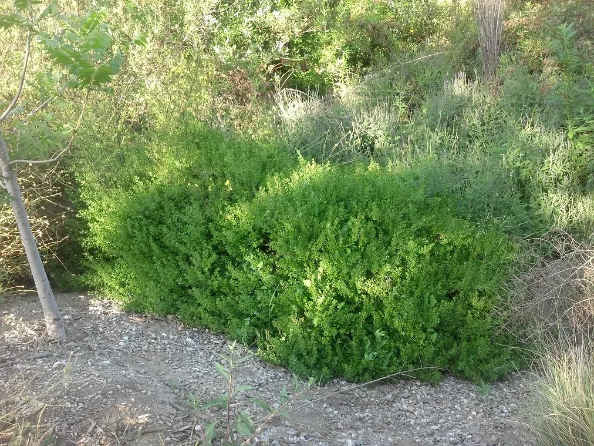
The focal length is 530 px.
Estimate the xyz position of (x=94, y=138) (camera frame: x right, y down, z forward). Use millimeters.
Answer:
(-1819, -760, 4723)

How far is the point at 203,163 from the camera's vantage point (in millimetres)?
4414

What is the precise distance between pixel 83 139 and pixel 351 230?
2.56m

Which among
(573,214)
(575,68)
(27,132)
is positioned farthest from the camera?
(575,68)

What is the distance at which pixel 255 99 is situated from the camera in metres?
6.71

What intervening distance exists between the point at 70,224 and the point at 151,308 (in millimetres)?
1270

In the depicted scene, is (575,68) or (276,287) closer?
(276,287)

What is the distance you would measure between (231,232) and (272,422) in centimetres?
148

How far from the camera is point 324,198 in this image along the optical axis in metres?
3.93

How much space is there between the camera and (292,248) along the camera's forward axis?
3.82 meters

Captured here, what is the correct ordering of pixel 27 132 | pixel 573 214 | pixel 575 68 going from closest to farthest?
pixel 27 132 → pixel 573 214 → pixel 575 68

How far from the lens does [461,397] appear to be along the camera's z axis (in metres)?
3.72

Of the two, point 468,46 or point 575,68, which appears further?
point 468,46

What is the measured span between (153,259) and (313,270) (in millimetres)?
1445

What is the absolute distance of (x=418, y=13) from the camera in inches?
320

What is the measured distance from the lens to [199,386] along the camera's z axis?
11.0ft

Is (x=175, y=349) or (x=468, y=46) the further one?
(x=468, y=46)

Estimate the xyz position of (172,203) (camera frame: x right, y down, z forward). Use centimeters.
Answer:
(-103, -17, 435)

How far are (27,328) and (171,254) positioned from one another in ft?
3.89

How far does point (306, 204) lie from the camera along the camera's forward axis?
152 inches

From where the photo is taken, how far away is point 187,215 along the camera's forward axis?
4.20m

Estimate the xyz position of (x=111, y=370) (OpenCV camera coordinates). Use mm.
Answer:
(-1191, 945, 3367)

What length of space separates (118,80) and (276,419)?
3.84m
